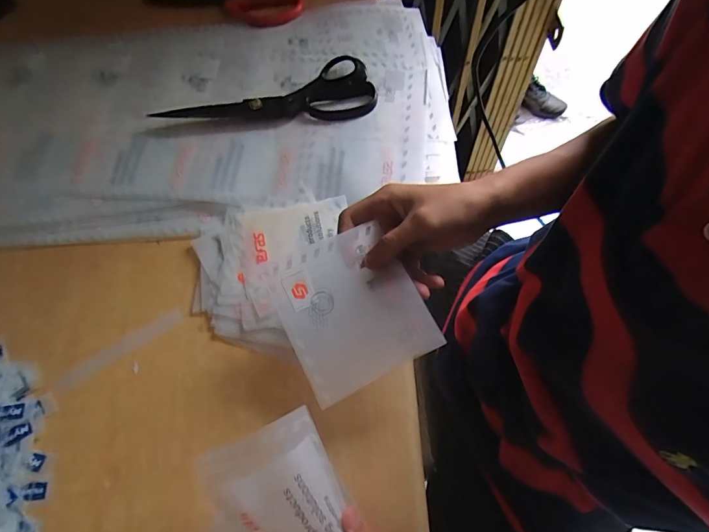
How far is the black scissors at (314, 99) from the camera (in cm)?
42.5
